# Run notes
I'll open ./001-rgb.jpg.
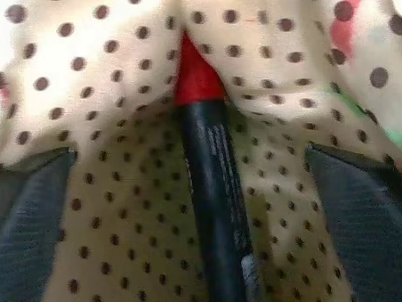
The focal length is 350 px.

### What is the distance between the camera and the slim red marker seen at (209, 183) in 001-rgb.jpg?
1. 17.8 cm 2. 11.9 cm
2

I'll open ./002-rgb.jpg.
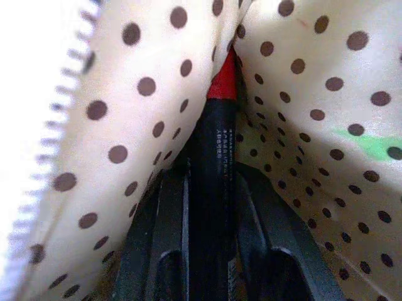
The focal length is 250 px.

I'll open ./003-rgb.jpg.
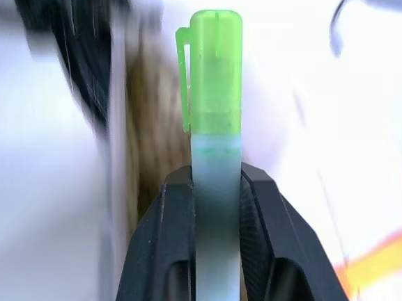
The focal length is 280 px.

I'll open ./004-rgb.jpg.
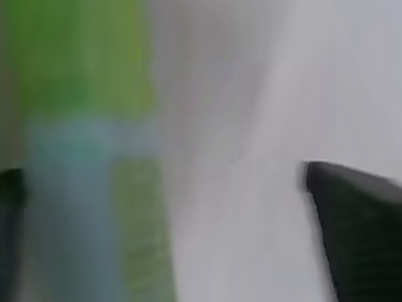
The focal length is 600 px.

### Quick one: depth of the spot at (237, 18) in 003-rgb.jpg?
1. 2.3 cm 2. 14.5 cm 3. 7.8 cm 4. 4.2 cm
3

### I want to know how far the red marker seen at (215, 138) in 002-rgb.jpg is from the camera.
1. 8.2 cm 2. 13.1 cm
1

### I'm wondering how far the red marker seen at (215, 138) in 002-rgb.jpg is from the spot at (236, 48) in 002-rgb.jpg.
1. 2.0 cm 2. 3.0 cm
2

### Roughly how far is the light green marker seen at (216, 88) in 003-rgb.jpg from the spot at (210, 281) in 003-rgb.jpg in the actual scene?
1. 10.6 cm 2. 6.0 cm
2

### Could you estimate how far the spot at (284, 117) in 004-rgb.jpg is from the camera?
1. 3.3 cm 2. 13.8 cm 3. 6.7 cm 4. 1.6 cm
2

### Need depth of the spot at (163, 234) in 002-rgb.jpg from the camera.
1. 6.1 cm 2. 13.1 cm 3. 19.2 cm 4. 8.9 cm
1

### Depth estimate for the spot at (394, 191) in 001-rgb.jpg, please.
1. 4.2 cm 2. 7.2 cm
2

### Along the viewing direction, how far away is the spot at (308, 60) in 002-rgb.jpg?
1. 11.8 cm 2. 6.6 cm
2

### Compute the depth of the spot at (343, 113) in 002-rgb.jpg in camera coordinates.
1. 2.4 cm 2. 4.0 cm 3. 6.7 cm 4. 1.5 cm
3

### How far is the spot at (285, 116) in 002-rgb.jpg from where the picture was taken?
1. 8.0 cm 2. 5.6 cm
1

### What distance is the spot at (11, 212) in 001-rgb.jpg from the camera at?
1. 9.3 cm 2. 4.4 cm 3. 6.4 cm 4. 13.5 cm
3

